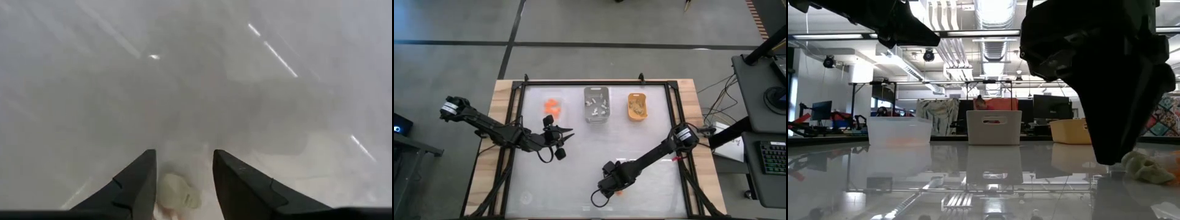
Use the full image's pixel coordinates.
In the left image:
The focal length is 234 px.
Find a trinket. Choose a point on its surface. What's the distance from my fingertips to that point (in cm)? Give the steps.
Where the fingertips would meet: at (190, 163), depth ≈ 10.9 cm
Trinket: at (179, 192), depth ≈ 12.0 cm
Ahead = object depth - fingertip depth = 12.0 - 10.9 = 1.1 cm
Right of the fingertips ≈ -0.5 cm
Down from the fingertips ≈ 1.7 cm
Total distance = √(ahead² + right² + down²) = √(1.1² + (-0.5)² + 1.7²) = 2.1 cm
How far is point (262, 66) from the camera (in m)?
0.10
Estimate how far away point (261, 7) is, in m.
0.10
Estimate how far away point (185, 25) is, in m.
0.10
